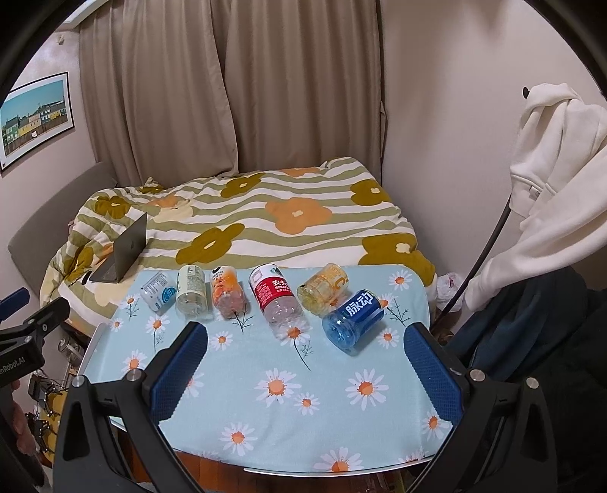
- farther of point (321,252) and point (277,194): Point (277,194)
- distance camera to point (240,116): 126.9 centimetres
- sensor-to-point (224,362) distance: 34.7 centimetres
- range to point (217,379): 32.3 centimetres
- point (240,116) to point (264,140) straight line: 24.5 centimetres
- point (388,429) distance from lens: 24.7 centimetres
